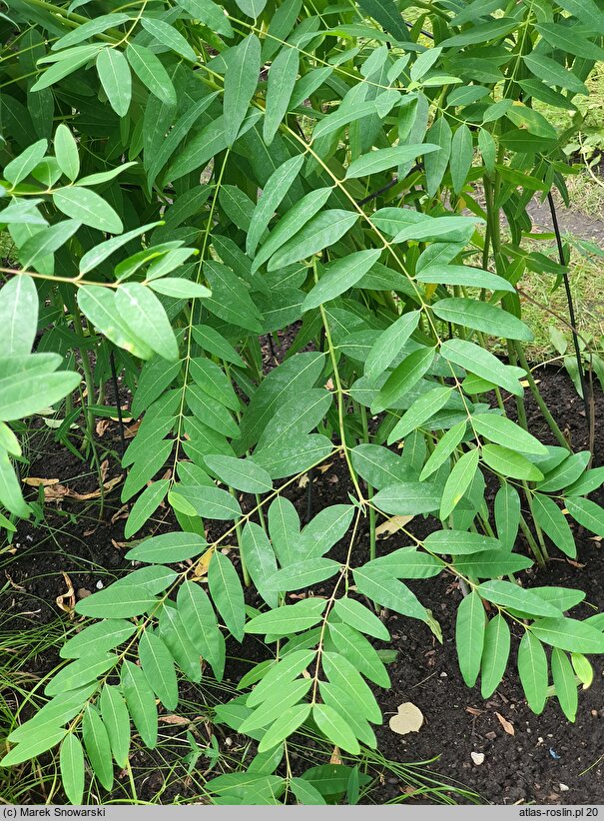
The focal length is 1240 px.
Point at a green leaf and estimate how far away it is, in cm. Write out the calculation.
Pixel: (240, 84)
Opposite edges: (228, 147), (250, 34)
Span in the image = sqrt((250 - 228)^2 + (147 - 34)^2) = 115 px
True span: about 11.1 cm
Distance from the camera = focal length * true span / span in the image = 1240 * 11.1 / 115 = 119.7 cm
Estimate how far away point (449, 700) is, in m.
1.71
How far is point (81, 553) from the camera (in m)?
1.98
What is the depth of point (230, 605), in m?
1.21
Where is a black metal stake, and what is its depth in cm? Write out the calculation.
Pixel: (571, 311)
Opposite edges: (549, 191), (589, 436)
Span in the image = sqrt((589 - 549)^2 + (436 - 191)^2) = 248 px
True span: about 34.2 cm
Distance from the camera = focal length * true span / span in the image = 1240 * 34.2 / 248 = 171.0 cm
